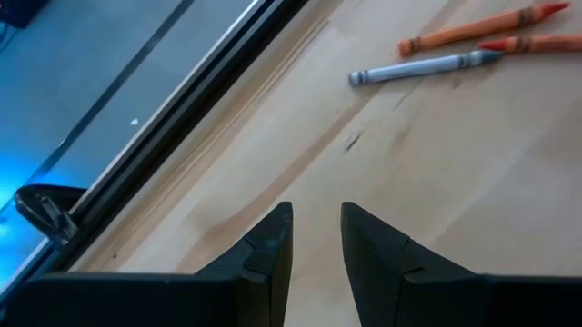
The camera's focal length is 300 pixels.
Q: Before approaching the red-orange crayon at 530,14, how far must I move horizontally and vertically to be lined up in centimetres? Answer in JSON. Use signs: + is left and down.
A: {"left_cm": -13, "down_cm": -8}
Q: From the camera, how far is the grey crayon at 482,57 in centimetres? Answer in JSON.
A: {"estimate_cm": 18}
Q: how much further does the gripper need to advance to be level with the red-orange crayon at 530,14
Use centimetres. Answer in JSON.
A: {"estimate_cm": 9}
